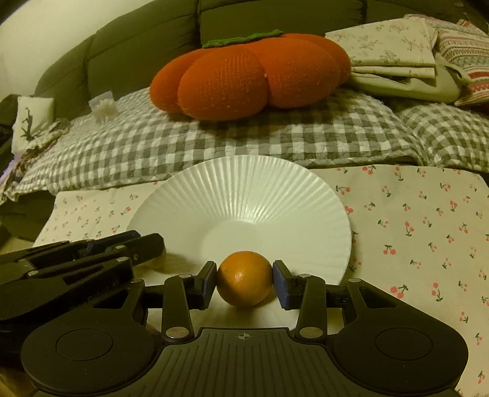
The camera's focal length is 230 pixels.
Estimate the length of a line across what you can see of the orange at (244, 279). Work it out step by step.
Physical span ~ 3.6 cm
Endpoints: (244, 250), (244, 308)
Span in pixels = 308 - 250 = 58 px
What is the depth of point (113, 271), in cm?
9.7
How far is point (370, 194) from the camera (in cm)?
24.1
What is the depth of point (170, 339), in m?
0.054
